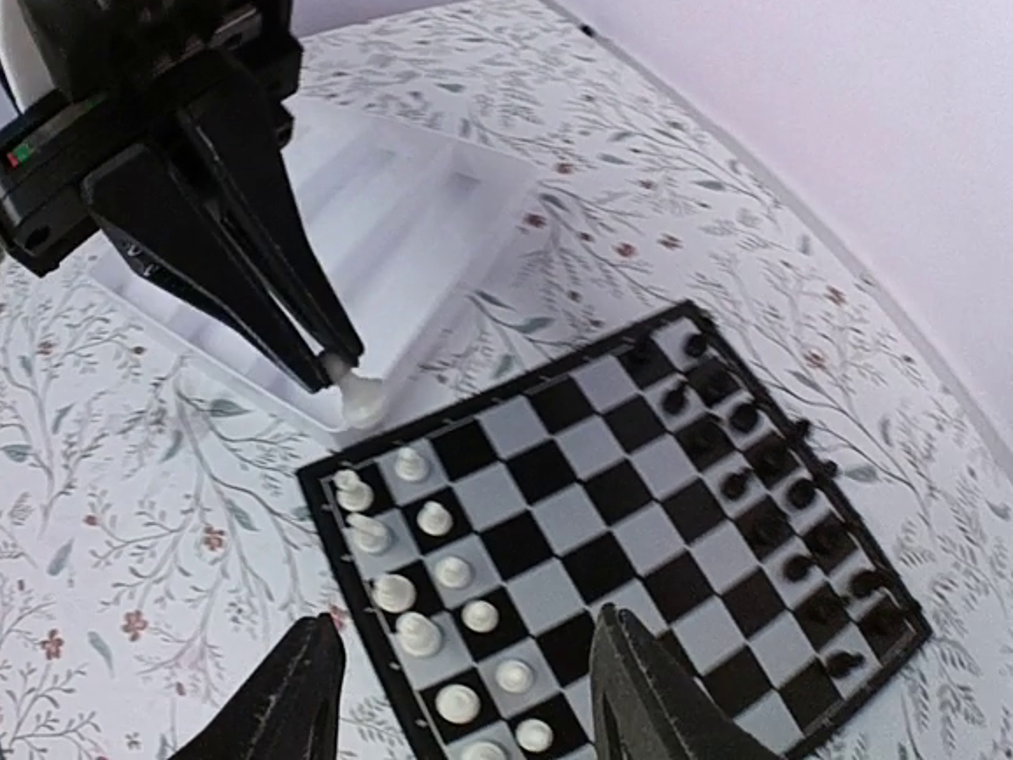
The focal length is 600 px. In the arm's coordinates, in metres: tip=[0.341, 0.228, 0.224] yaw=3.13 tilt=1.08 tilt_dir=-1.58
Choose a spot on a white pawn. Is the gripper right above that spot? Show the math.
White pawn: pixel (419, 636)
Going straight down, the gripper lands at: (464, 690)
Gap right in the image ≈ -0.021 m
Gap up in the image ≈ 0.028 m
Image right, in the arm's axes = (cos(yaw), sin(yaw)) = (cos(3.13), sin(3.13)) = (-1.000, 0.012)
Image up, in the arm's axes = (-sin(yaw), cos(yaw)) = (-0.012, -1.000)
Move = gap right × image right + gap up × image up = -0.021 × (-1.000, 0.012) + 0.028 × (-0.012, -1.000) = (0.021, -0.028) m
Target = tip + move = (0.341, 0.228) + (0.021, -0.028) = (0.362, 0.200) m
Length of the move = √(0.021² + (-0.028)²) = 0.035 m
Lined up (within 0.02 m)? 0.035 ≥ 0.02, so no
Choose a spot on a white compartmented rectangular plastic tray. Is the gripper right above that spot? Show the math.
White compartmented rectangular plastic tray: pixel (410, 209)
Going straight down, the gripper lands at: (464, 690)
Gap right in the image ≈ -0.035 m
Gap up in the image ≈ 0.349 m
Image right, in the arm's axes = (cos(yaw), sin(yaw)) = (cos(3.13), sin(3.13)) = (-1.000, 0.012)
Image up, in the arm's axes = (-sin(yaw), cos(yaw)) = (-0.012, -1.000)
Move = gap right × image right + gap up × image up = -0.035 × (-1.000, 0.012) + 0.349 × (-0.012, -1.000) = (0.031, -0.349) m
Target = tip + move = (0.341, 0.228) + (0.031, -0.349) = (0.372, -0.121) m
Length of the move = √(0.031² + (-0.349)²) = 0.350 m
Lined up (within 0.02 m)? 0.350 ≥ 0.02, so no
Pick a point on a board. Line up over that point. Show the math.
Board: pixel (633, 475)
Going straight down, the gripper lands at: (464, 690)
Gap right in the image ≈ 0.097 m
Gap up in the image ≈ 0.112 m
Image right, in the arm's axes = (cos(yaw), sin(yaw)) = (cos(3.13), sin(3.13)) = (-1.000, 0.012)
Image up, in the arm's axes = (-sin(yaw), cos(yaw)) = (-0.012, -1.000)
Move = gap right × image right + gap up × image up = 0.097 × (-1.000, 0.012) + 0.112 × (-0.012, -1.000) = (-0.098, -0.111) m
Target = tip + move = (0.341, 0.228) + (-0.098, -0.111) = (0.243, 0.117) m
Length of the move = √((-0.098)² + (-0.111)²) = 0.148 m
Lined up before moving (within 0.02 m)? 0.148 ≥ 0.02, so no
